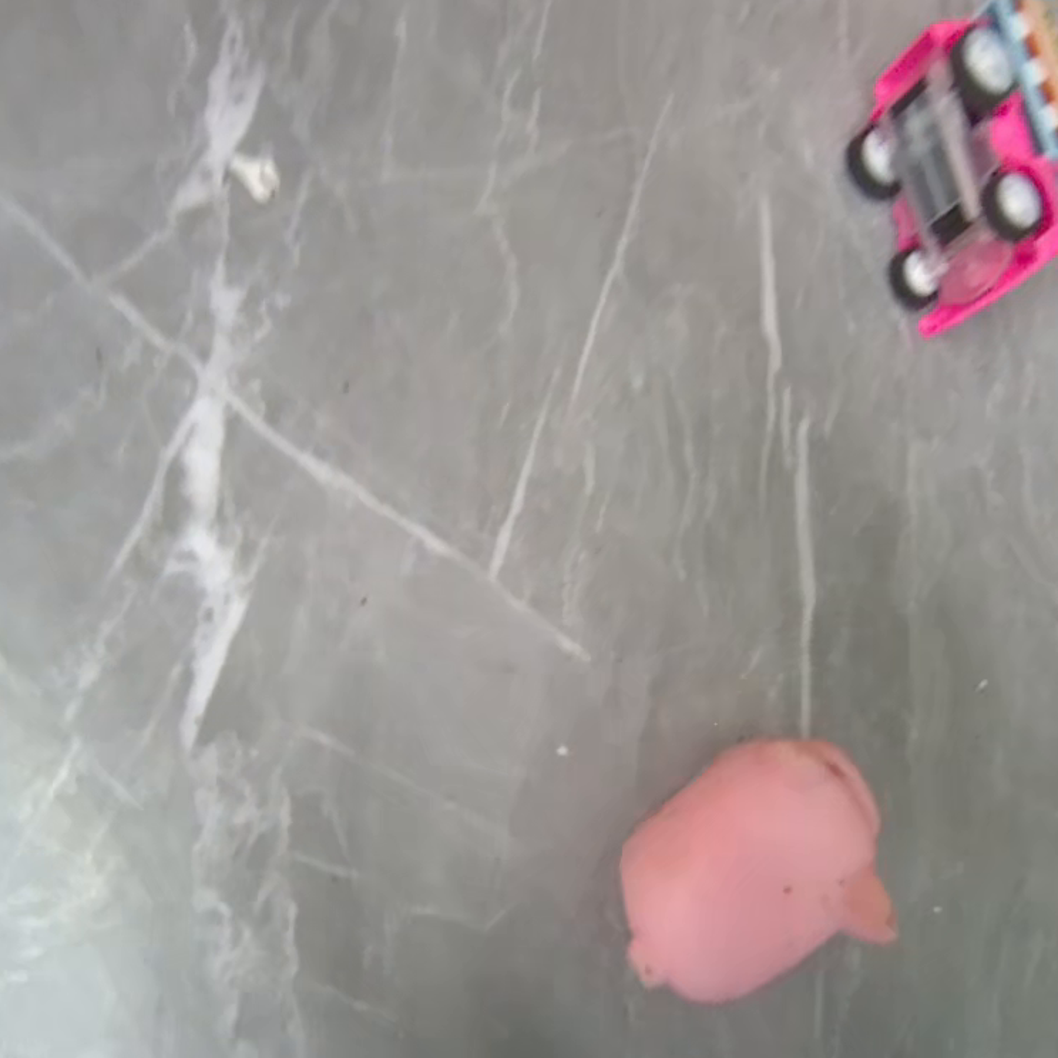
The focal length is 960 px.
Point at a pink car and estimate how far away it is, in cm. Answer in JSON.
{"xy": [973, 148], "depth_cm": 16.9}
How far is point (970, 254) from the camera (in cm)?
17.6
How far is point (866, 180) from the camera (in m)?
0.187
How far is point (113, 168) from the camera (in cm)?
15.0
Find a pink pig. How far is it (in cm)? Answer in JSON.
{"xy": [745, 866], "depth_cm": 14.2}
